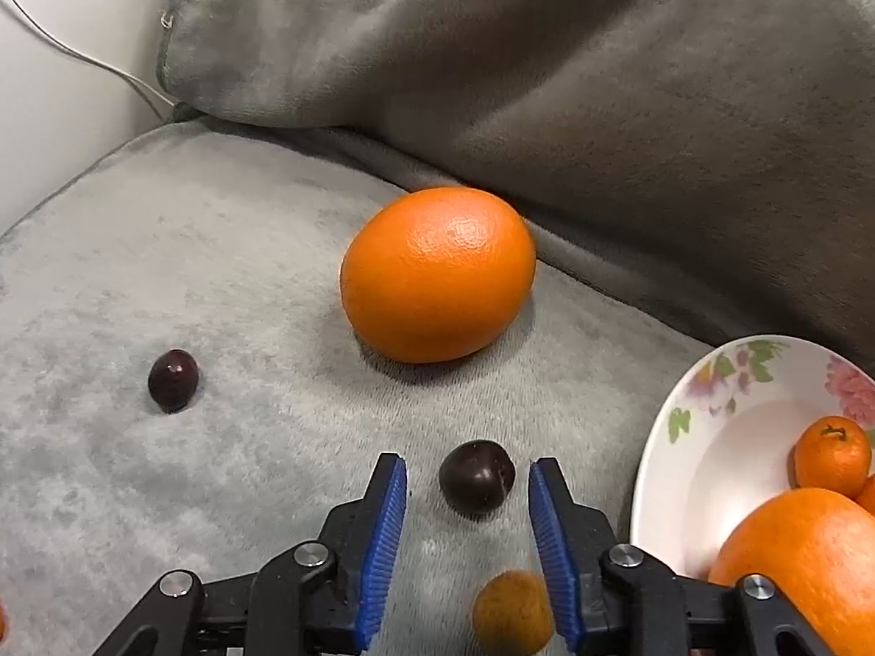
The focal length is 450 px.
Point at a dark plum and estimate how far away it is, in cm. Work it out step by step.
Pixel: (477, 487)
Endpoints: (446, 502), (508, 455)
Apparent span = sqrt((508 - 446)**2 + (502 - 455)**2) = 78 px
True span ~ 2.5 cm
Depth = focal length * true span / apparent span = 450 * 2.5 / 78 = 14.4 cm
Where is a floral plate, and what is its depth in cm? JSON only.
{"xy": [715, 421], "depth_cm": 14.8}
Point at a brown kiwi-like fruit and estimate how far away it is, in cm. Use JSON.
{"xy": [512, 615], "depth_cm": 10.8}
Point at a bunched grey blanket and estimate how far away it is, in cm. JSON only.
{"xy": [606, 73], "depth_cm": 14.7}
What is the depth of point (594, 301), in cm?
20.6
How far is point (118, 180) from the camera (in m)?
0.25
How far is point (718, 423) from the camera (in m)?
0.15
